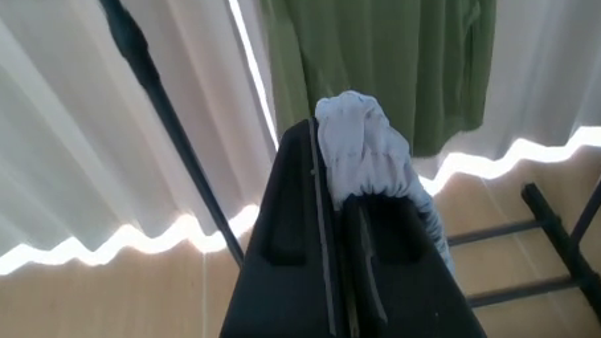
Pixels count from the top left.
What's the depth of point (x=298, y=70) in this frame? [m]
0.682 meters.
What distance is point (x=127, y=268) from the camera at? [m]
1.208 meters.
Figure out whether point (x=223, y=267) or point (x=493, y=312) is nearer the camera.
Point (x=493, y=312).
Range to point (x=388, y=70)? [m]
0.750 meters.
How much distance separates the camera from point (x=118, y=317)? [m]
1.123 meters.
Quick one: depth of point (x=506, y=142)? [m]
1.037 meters.
